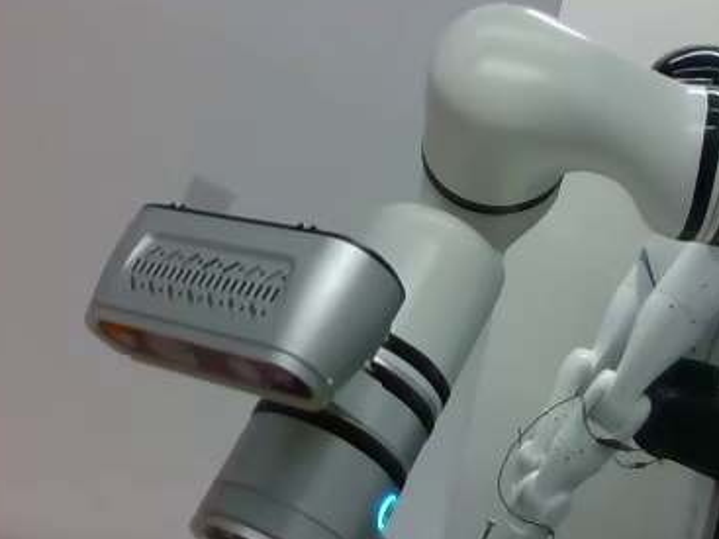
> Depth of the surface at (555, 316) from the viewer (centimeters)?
roughly 252.7 cm
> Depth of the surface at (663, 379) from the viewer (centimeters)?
roughly 199.6 cm
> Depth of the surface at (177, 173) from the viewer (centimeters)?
roughly 80.3 cm
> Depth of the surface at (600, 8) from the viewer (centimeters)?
roughly 256.4 cm
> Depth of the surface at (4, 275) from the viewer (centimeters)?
roughly 81.6 cm
